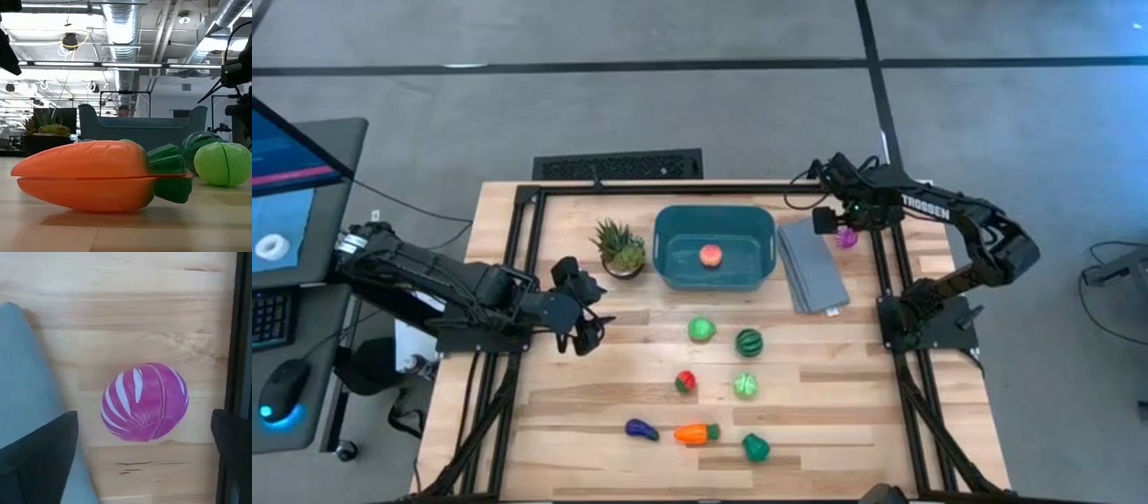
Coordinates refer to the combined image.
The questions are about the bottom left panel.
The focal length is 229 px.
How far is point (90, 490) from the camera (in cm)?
17.3
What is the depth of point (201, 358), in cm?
17.0
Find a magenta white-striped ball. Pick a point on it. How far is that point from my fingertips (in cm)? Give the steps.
Where the fingertips would meet: at (146, 418), depth ~ 10.9 cm
Magenta white-striped ball: at (145, 402), depth ~ 12.3 cm
Ahead = object depth - fingertip depth = 12.3 - 10.9 = 1.4 cm
Right of the fingertips ~ 0.1 cm
Down from the fingertips ~ -0.6 cm
Distance = sqrt(ahead**2 + right**2 + down**2) = sqrt(1.4**2 + 0.1**2 + (-0.6)**2) = 1.5 cm
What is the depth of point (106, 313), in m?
0.159
